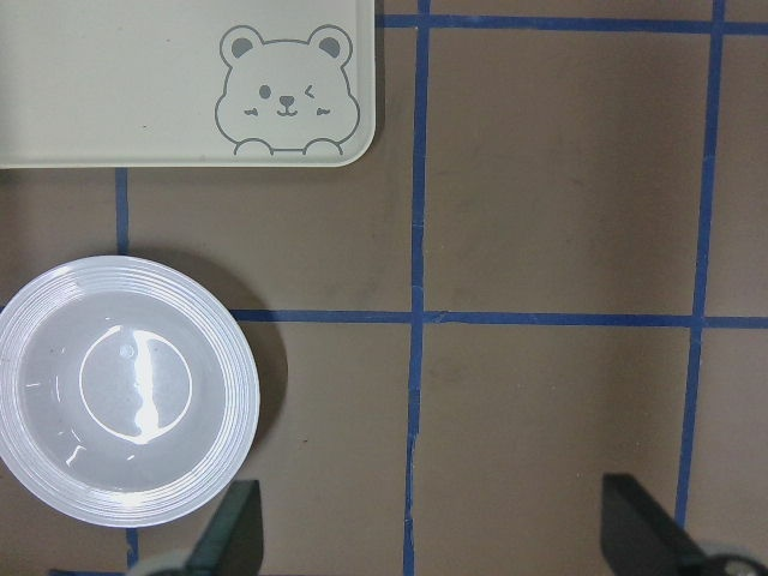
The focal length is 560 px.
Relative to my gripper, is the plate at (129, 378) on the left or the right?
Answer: Left
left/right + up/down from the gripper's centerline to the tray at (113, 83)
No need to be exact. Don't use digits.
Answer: Twenty-three centimetres to the left / nineteen centimetres up
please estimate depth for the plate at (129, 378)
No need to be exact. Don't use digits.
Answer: Forty-seven centimetres
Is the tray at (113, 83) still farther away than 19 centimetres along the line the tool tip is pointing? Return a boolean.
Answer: True
